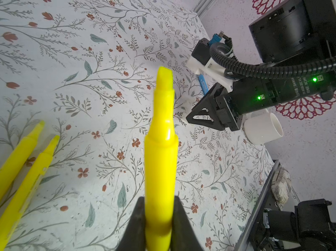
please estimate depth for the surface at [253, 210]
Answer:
About 15.1 inches.
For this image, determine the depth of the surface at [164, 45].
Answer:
About 15.2 inches.
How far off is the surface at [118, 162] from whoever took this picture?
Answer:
About 8.4 inches.
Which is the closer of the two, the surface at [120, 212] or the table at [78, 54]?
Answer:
The surface at [120, 212].
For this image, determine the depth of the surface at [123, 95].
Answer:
About 10.1 inches.
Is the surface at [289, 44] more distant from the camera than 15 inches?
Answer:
Nope.
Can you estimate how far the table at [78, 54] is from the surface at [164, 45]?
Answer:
About 9.0 inches.
